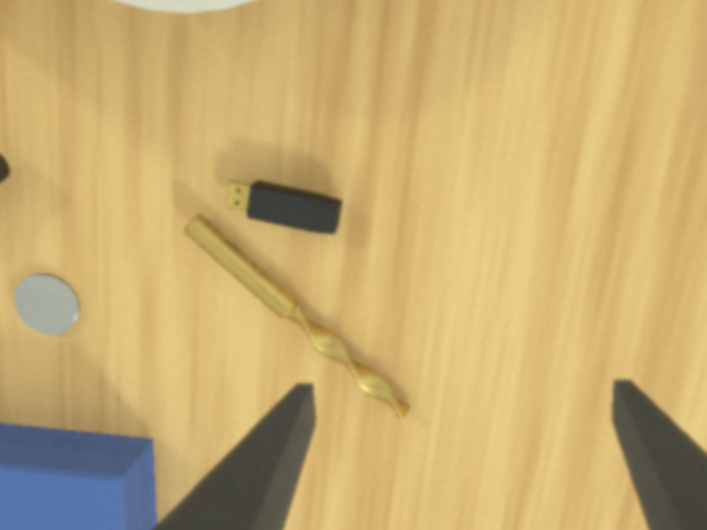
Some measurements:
**Question:** How far is the block from where the fingertips are?
**Answer:** roughly 167 mm

**Question:** Which way is the plug, left or right of the gripper jaws?
**Answer:** left

**Question:** How far is the coin beyond where the jaws currently end, along the gripper axis?
**Answer:** roughly 88 mm

**Question:** Is the gripper's aim off the drill bit by no more than 20 mm? Reply YES or NO.
**Answer:** NO

